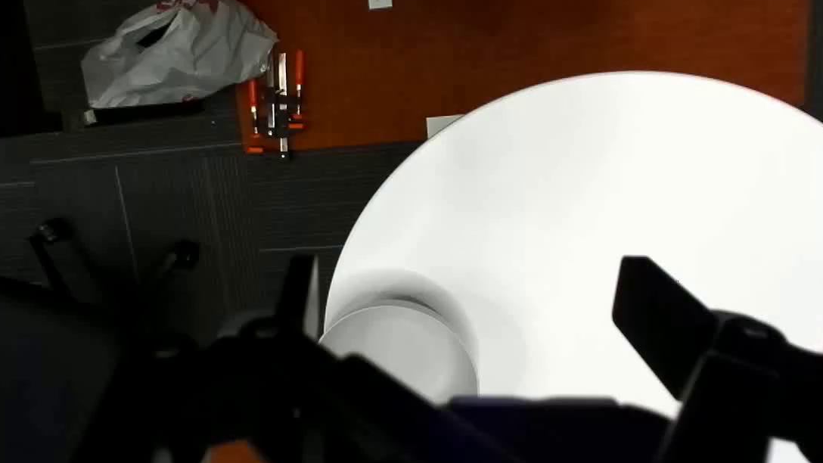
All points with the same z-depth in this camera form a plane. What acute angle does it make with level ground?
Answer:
About 15°.
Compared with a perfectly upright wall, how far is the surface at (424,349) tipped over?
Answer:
About 82°.
